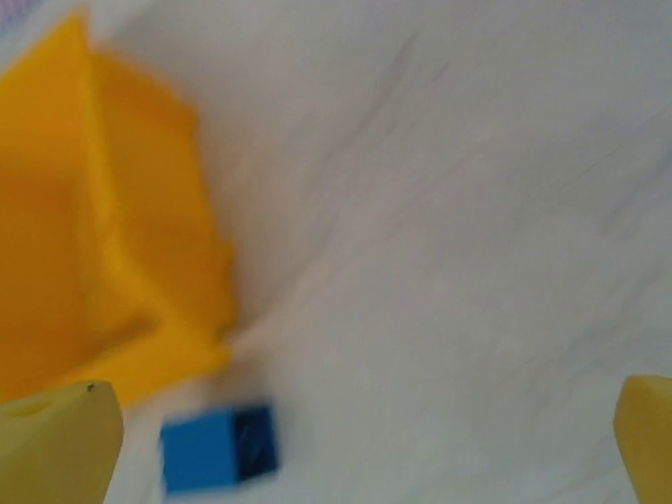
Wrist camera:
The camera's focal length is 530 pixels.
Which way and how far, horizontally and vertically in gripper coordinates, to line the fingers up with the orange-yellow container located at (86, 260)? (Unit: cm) 16.8 centimeters left, 9.7 centimeters down
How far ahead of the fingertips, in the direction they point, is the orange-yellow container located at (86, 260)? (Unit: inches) 8.0 inches
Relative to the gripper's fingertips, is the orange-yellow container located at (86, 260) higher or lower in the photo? higher
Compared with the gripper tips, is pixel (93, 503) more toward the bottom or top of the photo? bottom
